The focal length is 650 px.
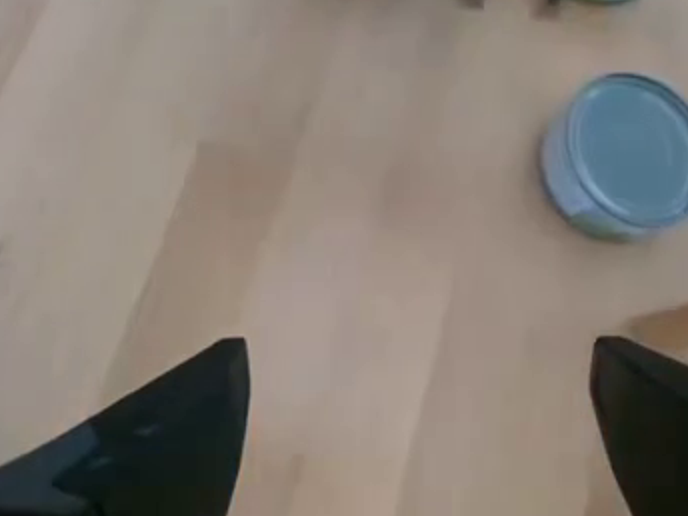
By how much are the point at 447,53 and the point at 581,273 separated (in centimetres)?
14.4

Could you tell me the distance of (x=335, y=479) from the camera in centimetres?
29.8

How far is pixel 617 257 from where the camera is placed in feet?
1.18

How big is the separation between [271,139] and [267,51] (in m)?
0.05

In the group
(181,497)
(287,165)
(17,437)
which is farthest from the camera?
(287,165)

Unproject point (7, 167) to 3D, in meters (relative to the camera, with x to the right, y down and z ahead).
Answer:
(-0.157, -0.042, 0.304)

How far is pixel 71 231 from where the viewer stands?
0.30 meters

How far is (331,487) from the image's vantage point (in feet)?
0.97

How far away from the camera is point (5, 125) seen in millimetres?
309

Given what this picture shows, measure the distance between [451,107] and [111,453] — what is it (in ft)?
1.06

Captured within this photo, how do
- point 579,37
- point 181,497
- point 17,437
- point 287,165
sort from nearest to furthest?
point 181,497 < point 17,437 < point 287,165 < point 579,37

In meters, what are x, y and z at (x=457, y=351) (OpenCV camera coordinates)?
(0.056, 0.047, 0.325)

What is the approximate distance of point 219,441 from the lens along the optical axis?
9.0 centimetres

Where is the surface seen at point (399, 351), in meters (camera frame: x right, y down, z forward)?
(0.027, 0.046, 0.319)

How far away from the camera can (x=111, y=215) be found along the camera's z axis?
0.31 m

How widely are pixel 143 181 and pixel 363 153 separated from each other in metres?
0.11

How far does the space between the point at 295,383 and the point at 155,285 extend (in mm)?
80

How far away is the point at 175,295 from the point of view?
30.4 cm

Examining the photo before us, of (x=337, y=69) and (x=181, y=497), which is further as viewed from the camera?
(x=337, y=69)

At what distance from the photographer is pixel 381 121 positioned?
351 millimetres

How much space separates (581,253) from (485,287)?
0.06 meters

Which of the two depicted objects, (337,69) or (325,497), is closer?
(325,497)
